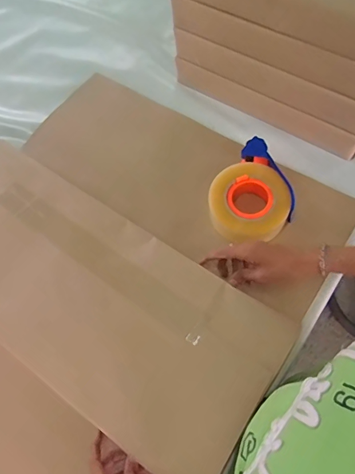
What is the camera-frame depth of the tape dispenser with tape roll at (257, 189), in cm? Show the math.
Opposite edges: (253, 137), (252, 240)
Real size across the view ≈ 17.6 cm
Size in pixels = √((253 − 252)² + (240 − 137)²) = 103 px
Focal length ≈ 380 px
Depth = focal length × real size / size in pixels = 380 × 17.6 / 103 = 64.9 cm
